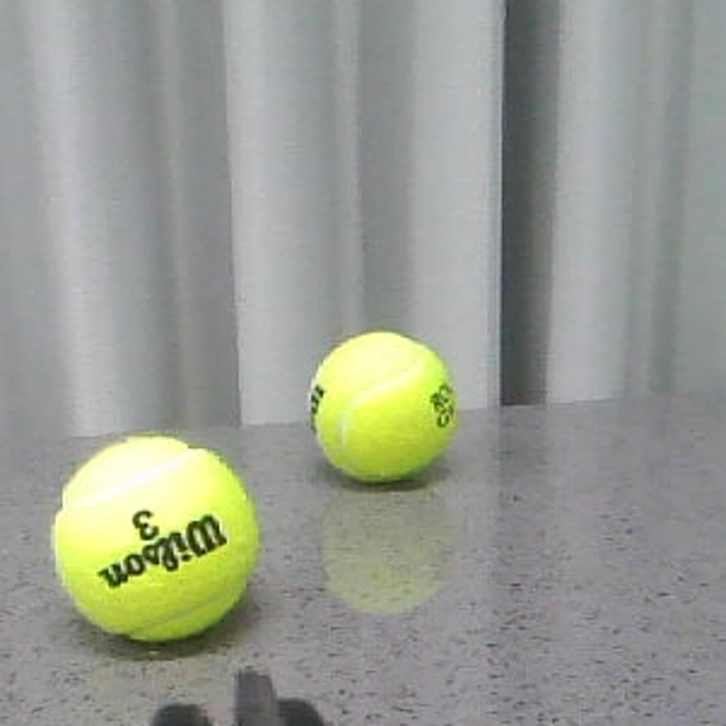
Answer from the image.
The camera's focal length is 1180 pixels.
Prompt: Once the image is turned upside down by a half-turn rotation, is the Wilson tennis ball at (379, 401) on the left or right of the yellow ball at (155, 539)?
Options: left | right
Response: left

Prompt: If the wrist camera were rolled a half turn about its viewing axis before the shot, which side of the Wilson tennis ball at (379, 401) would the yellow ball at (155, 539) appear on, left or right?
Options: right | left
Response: right

